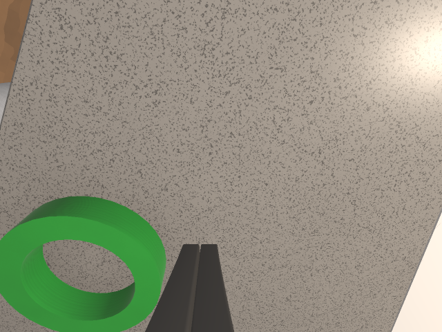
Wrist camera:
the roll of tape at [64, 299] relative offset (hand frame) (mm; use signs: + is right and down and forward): -113, 94, 53
